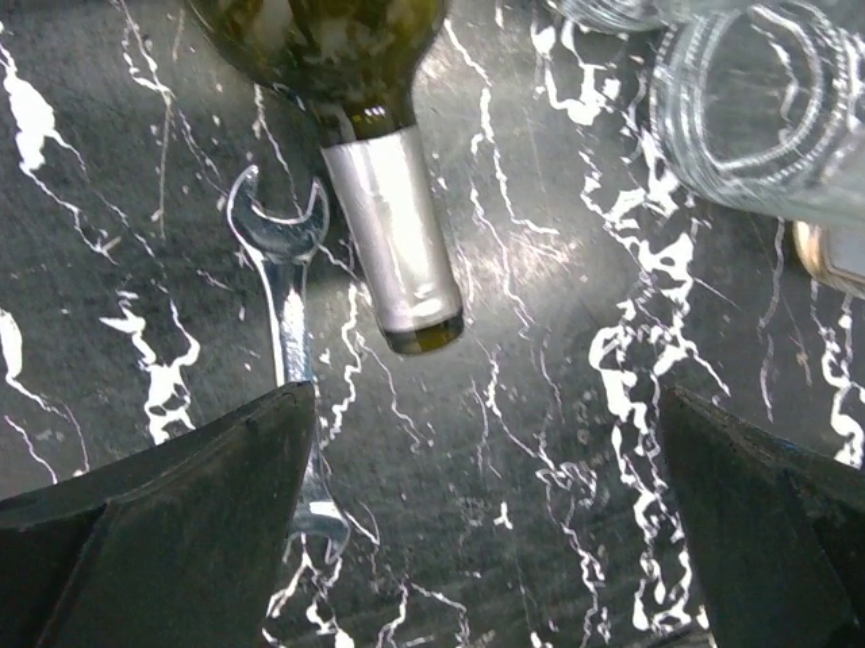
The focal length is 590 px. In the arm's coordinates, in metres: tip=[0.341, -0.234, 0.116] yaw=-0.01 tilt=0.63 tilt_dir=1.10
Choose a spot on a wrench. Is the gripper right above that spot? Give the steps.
Wrench: at (285, 289)
Spot straight below the gripper: (444, 343)
Error right in the picture ≈ -0.048 m
Error up in the picture ≈ 0.009 m
Picture right, in the arm's axes = (cos(yaw), sin(yaw)) = (cos(-0.01), sin(-0.01)) = (1.000, -0.010)
Picture up, in the arm's axes = (-sin(yaw), cos(yaw)) = (0.010, 1.000)
Move = error right × picture right + error up × picture up = -0.048 × (1.000, -0.010) + 0.009 × (0.010, 1.000) = (-0.048, 0.009) m
Target = tip + move = (0.341, -0.234) + (-0.048, 0.009) = (0.293, -0.225) m
Length of the move = √((-0.048)² + 0.009²) = 0.049 m
Lined up (within 0.02 m)? 0.049 ≥ 0.02, so no
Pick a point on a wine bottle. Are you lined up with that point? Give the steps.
Wine bottle: at (392, 230)
Spot straight below the gripper: (444, 343)
Error right in the picture ≈ -0.014 m
Error up in the picture ≈ 0.038 m
Picture right, in the arm's axes = (cos(yaw), sin(yaw)) = (cos(-0.01), sin(-0.01)) = (1.000, -0.010)
Picture up, in the arm's axes = (-sin(yaw), cos(yaw)) = (0.010, 1.000)
Move = error right × picture right + error up × picture up = -0.014 × (1.000, -0.010) + 0.038 × (0.010, 1.000) = (-0.014, 0.038) m
Target = tip + move = (0.341, -0.234) + (-0.014, 0.038) = (0.327, -0.196) m
Length of the move = √((-0.014)² + 0.038²) = 0.040 m
Lined up (within 0.02 m)? 0.040 ≥ 0.02, so no
